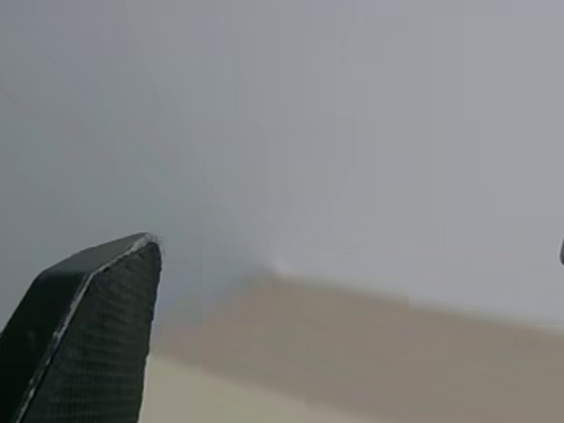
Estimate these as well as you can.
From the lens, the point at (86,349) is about 2.8 inches away.
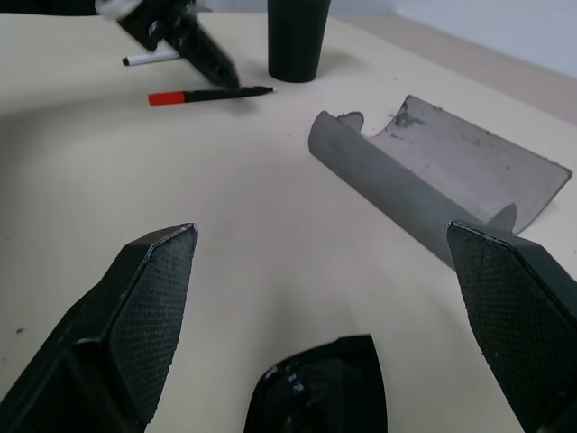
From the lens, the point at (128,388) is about 2.4 inches away.
